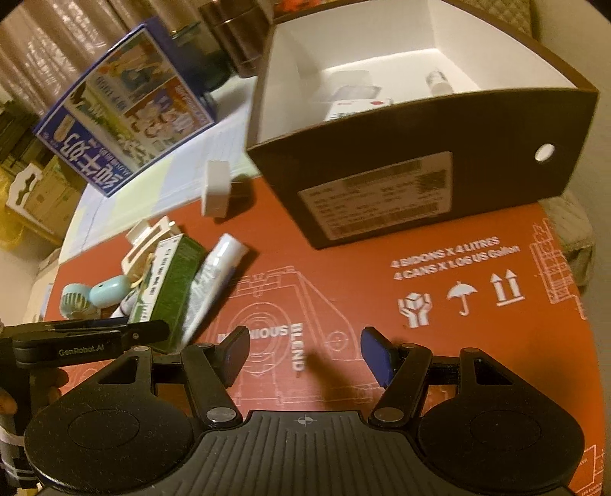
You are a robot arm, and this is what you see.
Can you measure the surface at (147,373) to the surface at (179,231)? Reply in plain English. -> Between the surface at (147,373) and the surface at (179,231), the distance is 28.0 cm.
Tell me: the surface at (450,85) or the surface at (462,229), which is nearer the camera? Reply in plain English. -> Between the surface at (450,85) and the surface at (462,229), the one that comes first in depth is the surface at (462,229).
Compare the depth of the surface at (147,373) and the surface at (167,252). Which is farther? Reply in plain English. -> For the surface at (147,373) versus the surface at (167,252), the deeper object is the surface at (167,252).
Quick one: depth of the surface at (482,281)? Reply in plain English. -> The picture puts the surface at (482,281) at a depth of 18.0 cm.
